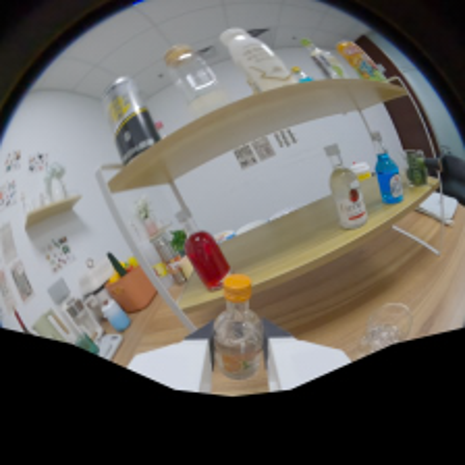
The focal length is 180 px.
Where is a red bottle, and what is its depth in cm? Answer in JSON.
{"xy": [206, 256], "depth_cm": 19.5}
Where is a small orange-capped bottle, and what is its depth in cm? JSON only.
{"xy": [237, 333], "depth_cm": 9.6}
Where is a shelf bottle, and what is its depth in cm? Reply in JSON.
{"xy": [347, 196], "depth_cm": 16.5}
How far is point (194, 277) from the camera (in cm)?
27.1
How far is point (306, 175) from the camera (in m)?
1.870
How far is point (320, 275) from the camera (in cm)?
37.1
